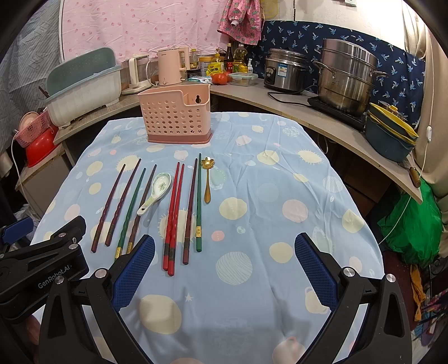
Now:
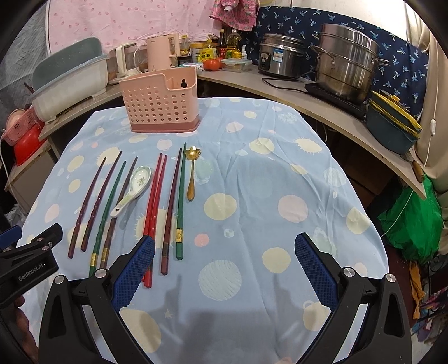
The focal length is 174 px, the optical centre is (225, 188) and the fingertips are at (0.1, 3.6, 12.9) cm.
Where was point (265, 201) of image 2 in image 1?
[271, 204]
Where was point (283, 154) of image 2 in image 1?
[286, 164]
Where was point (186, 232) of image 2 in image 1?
[204, 229]
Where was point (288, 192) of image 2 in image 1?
[291, 197]
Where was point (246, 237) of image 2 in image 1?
[255, 234]
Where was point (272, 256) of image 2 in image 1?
[278, 249]
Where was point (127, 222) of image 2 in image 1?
[150, 220]
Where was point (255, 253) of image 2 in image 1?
[263, 247]
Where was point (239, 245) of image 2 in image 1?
[249, 240]
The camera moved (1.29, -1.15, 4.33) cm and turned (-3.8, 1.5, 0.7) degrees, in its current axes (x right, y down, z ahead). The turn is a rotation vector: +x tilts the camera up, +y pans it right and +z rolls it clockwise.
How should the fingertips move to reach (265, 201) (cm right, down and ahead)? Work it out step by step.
Match in image 1: (271, 204)
Lens distortion: small
Corrected for the turn = (271, 204) rotated by (3.8, -1.5, -0.7) degrees = (266, 192)
Shift in y = 192 - 201 = -9 px, too small to triangulate
Depth by eye ≈ 25.0 cm
Right of the camera = (x - centre x) · depth / focal length = (265 - 225) · 25.0 / 174 = 5.7 cm
Down from the camera = (y - centre y) · depth / focal length = (201 - 188) · 25.0 / 174 = 1.9 cm
Offset = (right, down, depth) - fingertips = (5.7, 1.9, 25.0) - (0.1, 3.6, 12.9) = (5.6, -1.7, 12.1) cm
Between the fingers? no
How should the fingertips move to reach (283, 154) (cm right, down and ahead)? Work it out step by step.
Match in image 1: (286, 164)
Lens distortion: small
Corrected for the turn = (286, 164) rotated by (3.8, -1.5, -0.7) degrees = (281, 152)
Shift in x = 281 - 283 = -2 px, too small to triangulate
Depth by eye ≈ 31.7 cm
Right of the camera ≈ 11.1 cm
Down from the camera ≈ -6.6 cm
Offset = (right, down, depth) - fingertips = (11.1, -6.6, 31.7) - (0.1, 3.6, 12.9) = (11.0, -10.2, 18.8) cm
Between the fingers? no
